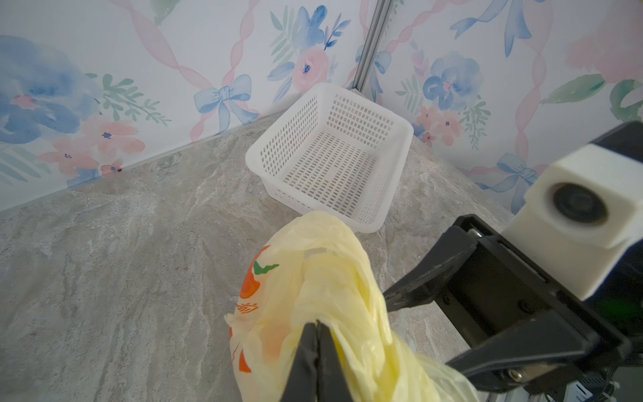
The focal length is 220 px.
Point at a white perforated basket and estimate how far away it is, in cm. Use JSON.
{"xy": [288, 146], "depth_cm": 50.8}
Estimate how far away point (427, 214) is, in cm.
54.1
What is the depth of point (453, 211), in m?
0.561
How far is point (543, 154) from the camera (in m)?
0.547
